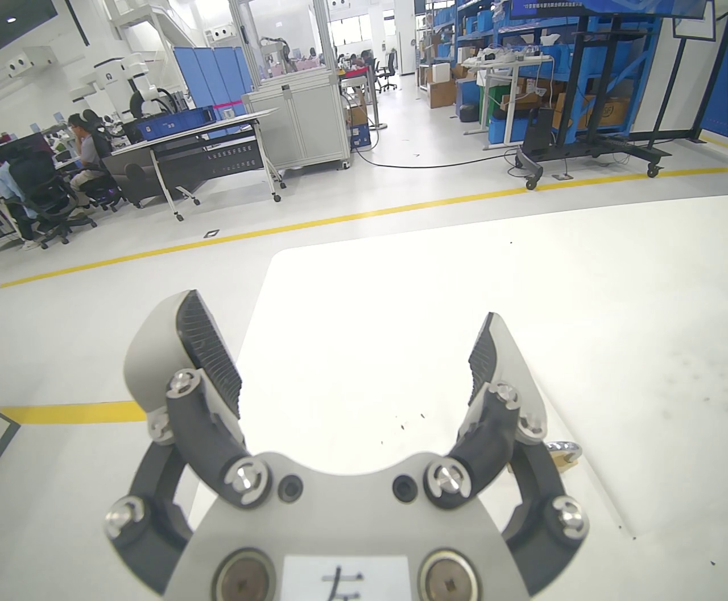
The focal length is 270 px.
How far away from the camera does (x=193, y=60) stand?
15.064ft

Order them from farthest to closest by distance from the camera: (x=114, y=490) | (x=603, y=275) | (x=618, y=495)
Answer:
(x=114, y=490) > (x=603, y=275) > (x=618, y=495)

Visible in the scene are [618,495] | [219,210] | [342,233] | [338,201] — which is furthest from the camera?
[219,210]

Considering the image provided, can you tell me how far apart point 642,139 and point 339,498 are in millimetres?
3980

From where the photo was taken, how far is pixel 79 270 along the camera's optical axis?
7.381 feet

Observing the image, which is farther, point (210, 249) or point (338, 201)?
point (338, 201)

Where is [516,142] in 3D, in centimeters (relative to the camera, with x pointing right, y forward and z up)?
(173.5, 280.4, 168.7)

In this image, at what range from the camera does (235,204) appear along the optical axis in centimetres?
270.2

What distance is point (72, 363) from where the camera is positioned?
1441 mm

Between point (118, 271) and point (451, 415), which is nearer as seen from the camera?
point (451, 415)

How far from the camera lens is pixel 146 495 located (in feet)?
0.216

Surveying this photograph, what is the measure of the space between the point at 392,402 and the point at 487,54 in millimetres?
3661

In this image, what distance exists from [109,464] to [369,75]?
5.876 meters

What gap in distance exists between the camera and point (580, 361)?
0.282m

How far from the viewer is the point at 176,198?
3.027 m

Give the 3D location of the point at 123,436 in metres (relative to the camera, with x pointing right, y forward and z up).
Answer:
(-0.962, 1.074, -0.565)

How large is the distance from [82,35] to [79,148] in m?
2.930

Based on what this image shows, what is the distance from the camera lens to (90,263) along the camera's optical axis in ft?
7.695

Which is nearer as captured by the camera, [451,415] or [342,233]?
[451,415]

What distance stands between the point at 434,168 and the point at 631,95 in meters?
1.957

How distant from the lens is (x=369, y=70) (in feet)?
14.797

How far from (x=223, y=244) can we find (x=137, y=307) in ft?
2.424

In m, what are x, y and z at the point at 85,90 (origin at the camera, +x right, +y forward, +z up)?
(-3.068, 2.763, 2.399)
